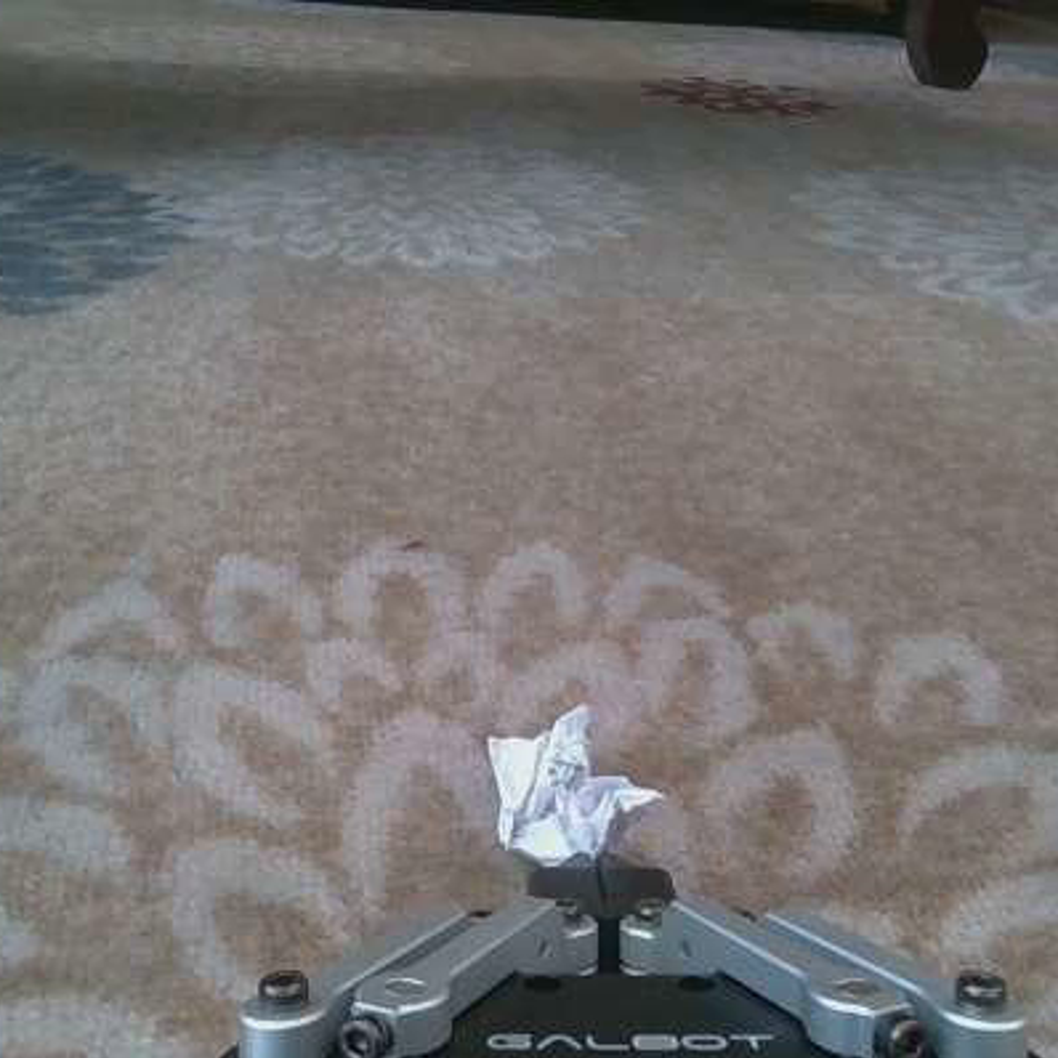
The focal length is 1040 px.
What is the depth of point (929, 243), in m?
0.67
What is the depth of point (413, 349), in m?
0.47
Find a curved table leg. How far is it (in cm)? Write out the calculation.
Position in the image: (937, 54)
Edges: (907, 45), (987, 45)
Span in the image = 987 - 907 = 80 px
Actual span: about 9.2 cm
Depth = focal length * actual span / span in the image = 1040 * 9.2 / 80 = 119.6 cm
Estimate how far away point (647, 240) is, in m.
0.64
